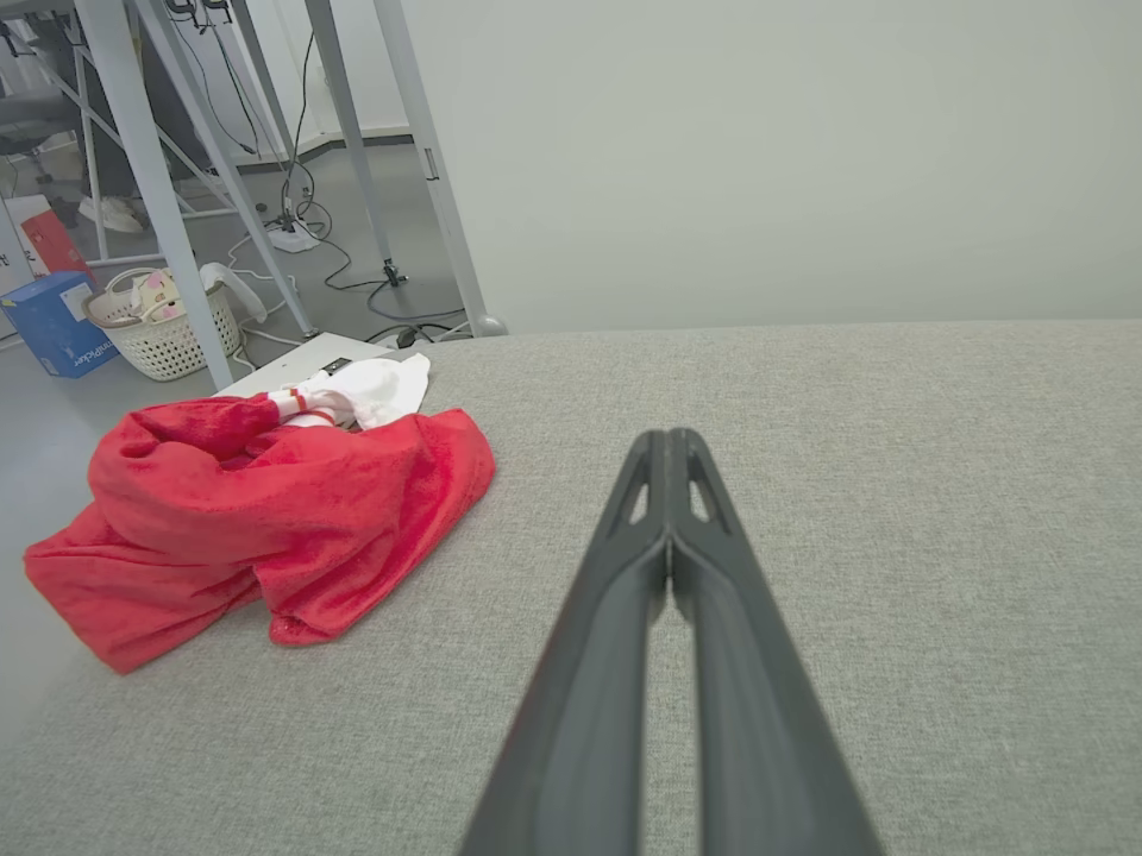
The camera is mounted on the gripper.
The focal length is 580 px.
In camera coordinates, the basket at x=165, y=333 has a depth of 104.0 cm.
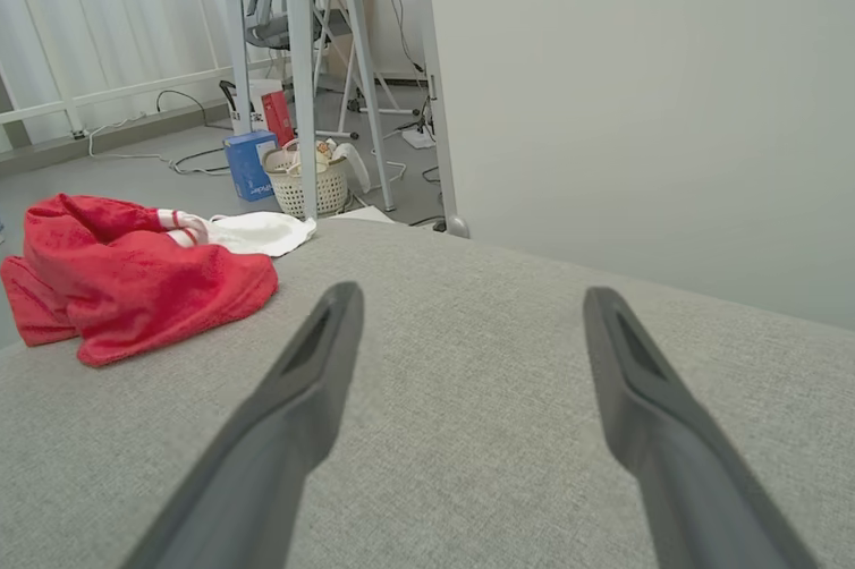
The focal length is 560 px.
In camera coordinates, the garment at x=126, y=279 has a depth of 34.4 cm.
